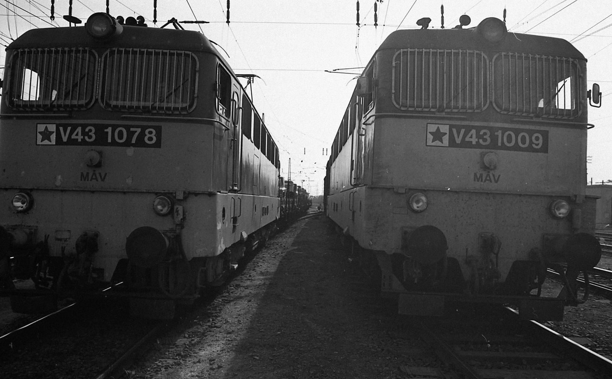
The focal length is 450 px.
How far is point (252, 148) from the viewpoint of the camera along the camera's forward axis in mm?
8664

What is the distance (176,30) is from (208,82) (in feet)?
2.37

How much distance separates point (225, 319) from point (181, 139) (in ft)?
7.65

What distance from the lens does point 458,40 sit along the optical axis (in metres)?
5.21

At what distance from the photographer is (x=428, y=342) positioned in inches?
185

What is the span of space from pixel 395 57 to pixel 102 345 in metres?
4.42

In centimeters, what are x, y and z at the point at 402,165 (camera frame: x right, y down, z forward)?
(108, -27, 504)

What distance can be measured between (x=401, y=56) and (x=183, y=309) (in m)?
4.26

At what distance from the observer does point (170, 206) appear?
4945 millimetres

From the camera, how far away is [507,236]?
4949mm

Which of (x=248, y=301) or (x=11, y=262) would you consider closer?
(x=11, y=262)

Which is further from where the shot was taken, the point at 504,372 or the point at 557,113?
the point at 557,113

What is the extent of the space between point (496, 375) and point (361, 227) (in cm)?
218

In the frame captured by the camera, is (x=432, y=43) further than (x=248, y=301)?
No

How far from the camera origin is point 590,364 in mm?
4137

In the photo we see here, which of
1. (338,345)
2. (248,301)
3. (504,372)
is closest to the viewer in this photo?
(504,372)

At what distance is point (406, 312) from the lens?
4.74 meters

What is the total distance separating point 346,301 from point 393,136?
2.94 meters

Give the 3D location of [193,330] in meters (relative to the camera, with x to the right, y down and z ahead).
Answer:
(-1.31, 1.64, 5.21)

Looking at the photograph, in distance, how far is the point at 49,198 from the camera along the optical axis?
4938 mm

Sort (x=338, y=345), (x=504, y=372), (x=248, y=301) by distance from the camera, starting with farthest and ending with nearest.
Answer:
(x=248, y=301)
(x=338, y=345)
(x=504, y=372)

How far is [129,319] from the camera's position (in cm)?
544

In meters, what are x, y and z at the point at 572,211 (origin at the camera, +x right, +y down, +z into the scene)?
(2.93, 0.25, 4.95)
